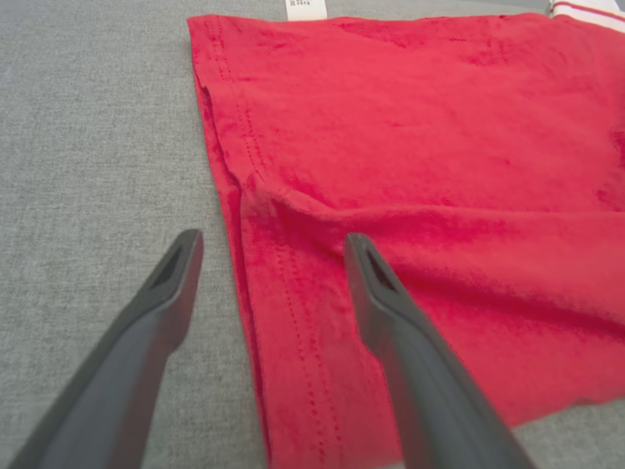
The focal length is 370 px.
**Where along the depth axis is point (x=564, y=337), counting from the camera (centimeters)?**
13.7

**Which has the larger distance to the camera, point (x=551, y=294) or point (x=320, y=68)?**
point (x=320, y=68)

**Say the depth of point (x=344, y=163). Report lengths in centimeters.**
16.4

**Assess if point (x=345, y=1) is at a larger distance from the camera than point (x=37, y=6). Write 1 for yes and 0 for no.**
1

